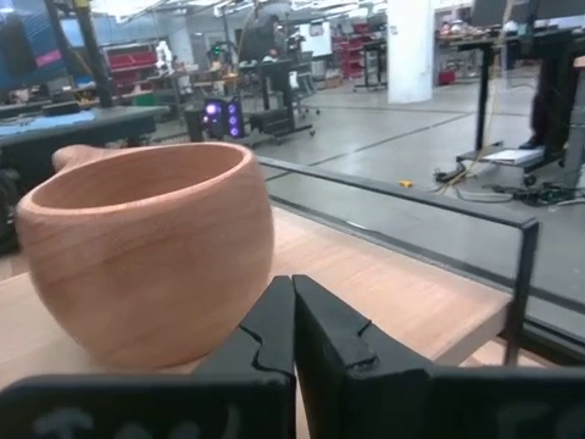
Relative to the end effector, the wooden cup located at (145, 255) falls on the left.
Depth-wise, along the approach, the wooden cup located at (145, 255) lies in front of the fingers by 0.6 centimetres.
